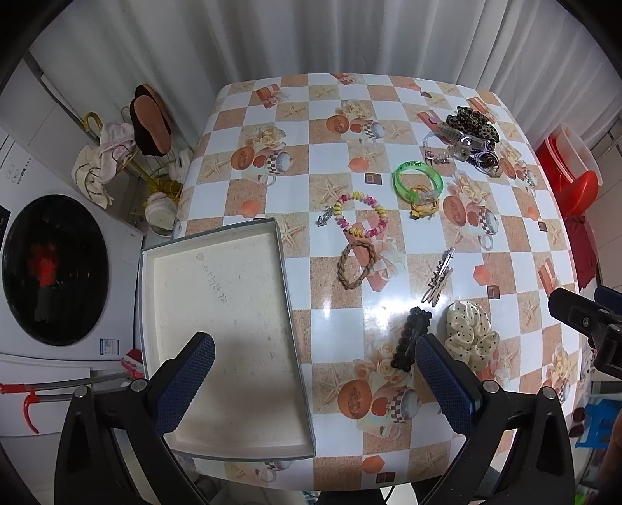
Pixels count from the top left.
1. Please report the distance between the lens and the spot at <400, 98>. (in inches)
15.6
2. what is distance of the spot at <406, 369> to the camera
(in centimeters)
26.2
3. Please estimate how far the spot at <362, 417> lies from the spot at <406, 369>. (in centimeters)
8.1
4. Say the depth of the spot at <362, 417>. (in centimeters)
25.1
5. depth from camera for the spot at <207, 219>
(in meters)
0.334
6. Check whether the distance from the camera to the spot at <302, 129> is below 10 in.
no
